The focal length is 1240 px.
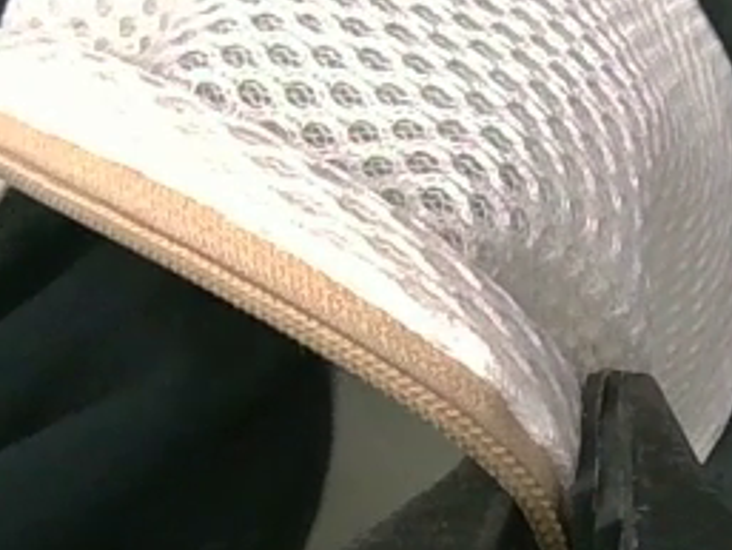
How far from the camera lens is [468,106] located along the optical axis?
138 millimetres

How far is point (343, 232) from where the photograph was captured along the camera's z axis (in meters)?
0.11

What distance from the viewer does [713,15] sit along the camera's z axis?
22.1 centimetres

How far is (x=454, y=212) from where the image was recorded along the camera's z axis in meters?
0.13

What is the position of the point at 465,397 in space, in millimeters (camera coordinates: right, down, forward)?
(9, 10, 106)

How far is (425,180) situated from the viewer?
0.13m

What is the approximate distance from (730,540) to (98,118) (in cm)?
6.9

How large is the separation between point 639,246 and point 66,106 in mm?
67

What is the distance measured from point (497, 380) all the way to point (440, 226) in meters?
0.03

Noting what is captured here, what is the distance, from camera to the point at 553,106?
14.4 centimetres

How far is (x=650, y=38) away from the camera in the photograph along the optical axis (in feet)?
0.54

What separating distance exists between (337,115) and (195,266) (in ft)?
0.09

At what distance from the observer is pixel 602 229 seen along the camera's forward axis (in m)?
0.14

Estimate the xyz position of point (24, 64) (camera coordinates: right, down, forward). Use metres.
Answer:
(-0.032, -0.020, 0.128)

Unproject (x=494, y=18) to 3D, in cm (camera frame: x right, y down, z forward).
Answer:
(1.5, -3.1, 14.7)

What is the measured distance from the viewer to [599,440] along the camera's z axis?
4.55 inches
